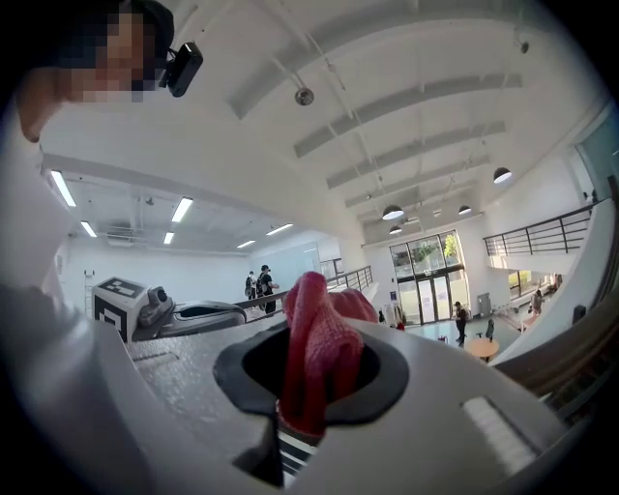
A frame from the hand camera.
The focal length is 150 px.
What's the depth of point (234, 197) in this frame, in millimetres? I'd estimate 1474 millimetres.
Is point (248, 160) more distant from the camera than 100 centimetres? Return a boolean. true
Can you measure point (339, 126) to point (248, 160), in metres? Around 1.858 metres.
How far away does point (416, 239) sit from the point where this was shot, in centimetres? Somewhere near 623.6 centimetres.
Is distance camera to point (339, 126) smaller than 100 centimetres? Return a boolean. false
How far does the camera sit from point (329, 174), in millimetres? 3779 millimetres or so.
